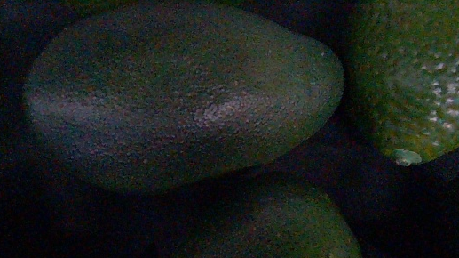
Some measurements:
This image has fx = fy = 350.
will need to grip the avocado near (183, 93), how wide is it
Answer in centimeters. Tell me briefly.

The width across the avocado near (183, 93) works out to 4.6 cm.

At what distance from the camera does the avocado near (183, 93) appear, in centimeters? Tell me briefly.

The depth of the avocado near (183, 93) is 8.1 cm.

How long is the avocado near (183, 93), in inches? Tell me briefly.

In real life, the avocado near (183, 93) is about 3.3 in long.

